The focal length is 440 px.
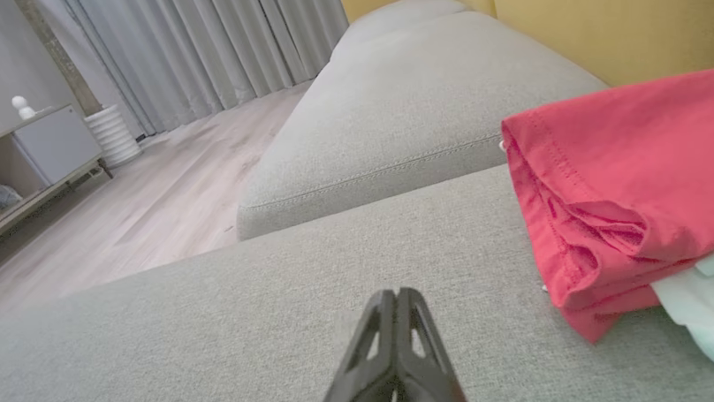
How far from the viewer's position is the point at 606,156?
20.9 cm

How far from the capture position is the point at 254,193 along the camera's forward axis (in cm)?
63.9

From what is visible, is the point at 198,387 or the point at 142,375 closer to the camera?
the point at 198,387

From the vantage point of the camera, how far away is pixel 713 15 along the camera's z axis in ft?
1.410

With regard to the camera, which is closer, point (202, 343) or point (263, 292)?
point (202, 343)

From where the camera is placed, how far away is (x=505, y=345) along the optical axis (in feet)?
0.599

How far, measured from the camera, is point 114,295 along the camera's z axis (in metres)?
0.415

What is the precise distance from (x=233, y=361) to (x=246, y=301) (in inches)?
2.30

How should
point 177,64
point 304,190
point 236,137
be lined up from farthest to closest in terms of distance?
point 177,64 > point 236,137 > point 304,190

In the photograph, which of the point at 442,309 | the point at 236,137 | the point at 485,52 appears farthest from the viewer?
the point at 236,137

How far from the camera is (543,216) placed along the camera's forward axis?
0.224m

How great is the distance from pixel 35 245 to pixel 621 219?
260.5cm

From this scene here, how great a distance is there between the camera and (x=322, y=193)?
587 mm

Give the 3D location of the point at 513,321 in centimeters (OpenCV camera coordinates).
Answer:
(7.3, 5.6, 19.3)

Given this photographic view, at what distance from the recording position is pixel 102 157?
294.5 cm

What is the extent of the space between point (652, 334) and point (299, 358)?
0.543 feet

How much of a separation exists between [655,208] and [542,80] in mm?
473

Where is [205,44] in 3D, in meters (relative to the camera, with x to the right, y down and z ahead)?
(-1.136, -1.164, 3.592)

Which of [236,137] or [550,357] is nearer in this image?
[550,357]

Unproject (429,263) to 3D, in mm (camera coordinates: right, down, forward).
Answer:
(44, 38, 258)

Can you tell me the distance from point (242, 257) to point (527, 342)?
264 mm

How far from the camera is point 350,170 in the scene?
1.926ft

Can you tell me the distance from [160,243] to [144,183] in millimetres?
1039
